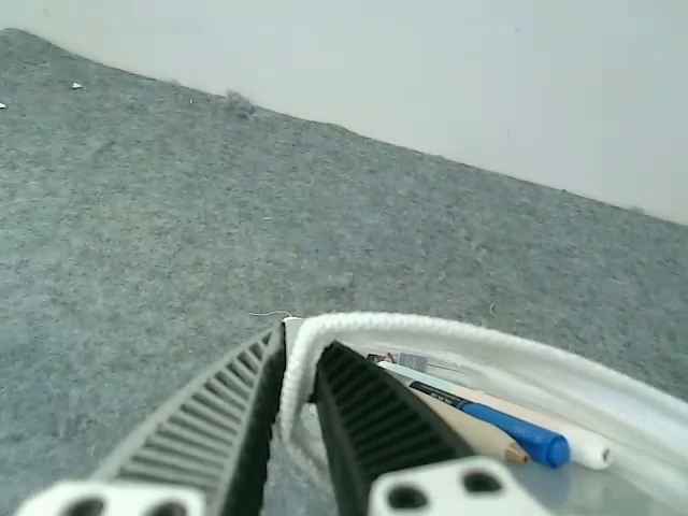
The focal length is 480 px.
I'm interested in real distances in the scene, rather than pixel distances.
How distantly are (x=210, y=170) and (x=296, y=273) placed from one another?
0.373 feet

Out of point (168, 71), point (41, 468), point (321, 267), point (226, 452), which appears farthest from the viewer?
point (168, 71)

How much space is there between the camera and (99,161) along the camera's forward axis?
0.354 meters

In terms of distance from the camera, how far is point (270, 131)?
0.400 m

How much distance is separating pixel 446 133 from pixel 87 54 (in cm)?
33.9

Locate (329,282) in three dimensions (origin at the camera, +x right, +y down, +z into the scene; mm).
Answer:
(-8, 13, 315)

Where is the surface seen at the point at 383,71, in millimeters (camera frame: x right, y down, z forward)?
(33, -155, 394)

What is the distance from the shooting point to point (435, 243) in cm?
34.5

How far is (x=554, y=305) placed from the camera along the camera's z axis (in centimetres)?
32.3

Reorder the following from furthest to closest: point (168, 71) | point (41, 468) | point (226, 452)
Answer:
1. point (168, 71)
2. point (41, 468)
3. point (226, 452)

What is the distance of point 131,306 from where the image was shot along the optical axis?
28.7 cm

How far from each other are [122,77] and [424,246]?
29.8cm

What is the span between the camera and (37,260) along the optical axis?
0.298m

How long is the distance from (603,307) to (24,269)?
37.0cm

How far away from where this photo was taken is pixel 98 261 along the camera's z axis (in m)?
0.303

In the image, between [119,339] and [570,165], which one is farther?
[570,165]

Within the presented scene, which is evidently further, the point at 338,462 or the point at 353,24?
the point at 353,24

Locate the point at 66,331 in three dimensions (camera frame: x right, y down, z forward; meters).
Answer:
(-0.155, 0.038, 0.273)

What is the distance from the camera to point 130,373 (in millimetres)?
263

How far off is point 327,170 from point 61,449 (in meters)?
0.250

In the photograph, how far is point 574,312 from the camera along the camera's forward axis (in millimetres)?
322

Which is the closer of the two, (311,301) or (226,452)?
(226,452)

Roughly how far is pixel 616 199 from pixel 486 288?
16.7 cm
